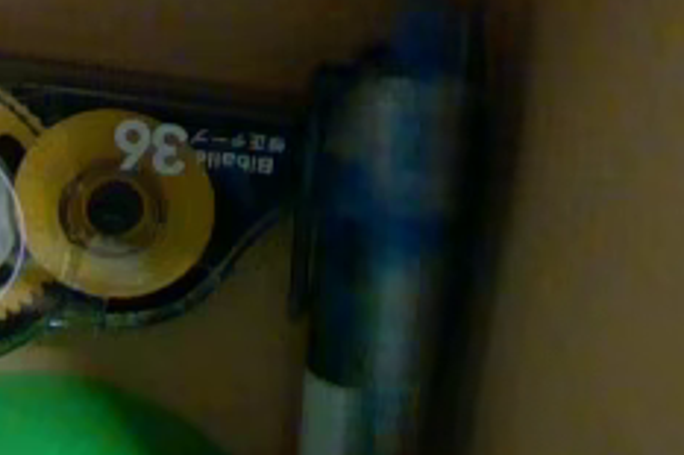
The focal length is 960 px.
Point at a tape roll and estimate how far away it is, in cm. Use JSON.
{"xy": [110, 180], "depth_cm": 14.4}
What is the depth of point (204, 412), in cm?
16.6
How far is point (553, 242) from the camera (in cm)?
10.6
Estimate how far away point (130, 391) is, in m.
0.163
